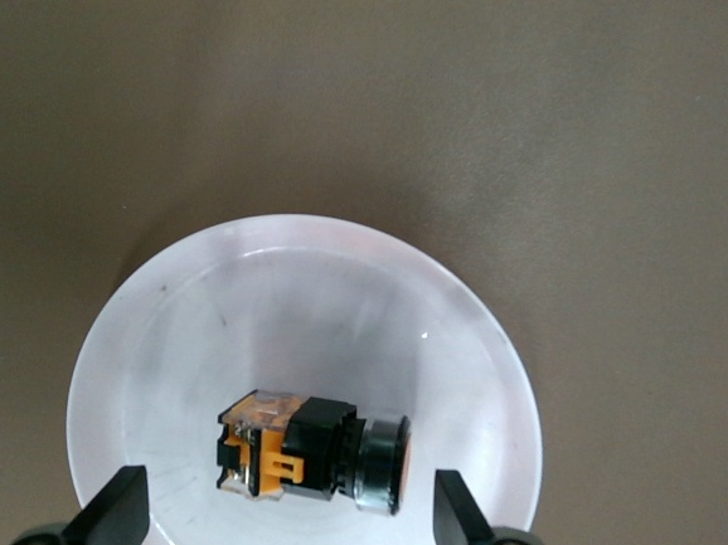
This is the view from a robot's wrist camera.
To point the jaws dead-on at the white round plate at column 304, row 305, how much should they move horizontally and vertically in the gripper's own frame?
0.1 in right / 2.2 in up
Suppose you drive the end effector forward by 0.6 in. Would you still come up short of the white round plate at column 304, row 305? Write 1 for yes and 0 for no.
1
